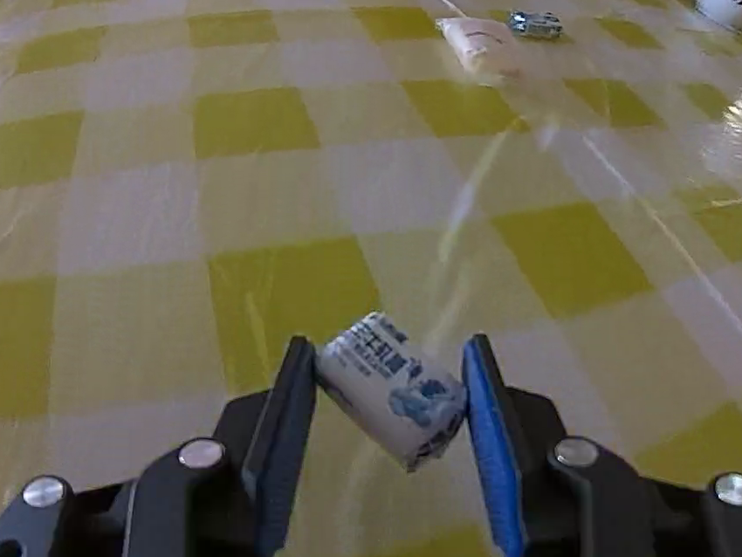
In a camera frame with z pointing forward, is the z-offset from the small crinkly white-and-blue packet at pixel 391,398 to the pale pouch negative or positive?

Positive

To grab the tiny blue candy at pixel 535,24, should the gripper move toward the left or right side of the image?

Right

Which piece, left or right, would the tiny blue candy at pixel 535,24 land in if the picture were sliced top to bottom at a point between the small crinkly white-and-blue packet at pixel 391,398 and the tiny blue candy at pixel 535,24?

Right

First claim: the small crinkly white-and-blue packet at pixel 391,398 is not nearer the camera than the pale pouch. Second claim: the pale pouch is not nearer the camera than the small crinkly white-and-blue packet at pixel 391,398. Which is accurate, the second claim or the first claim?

The second claim

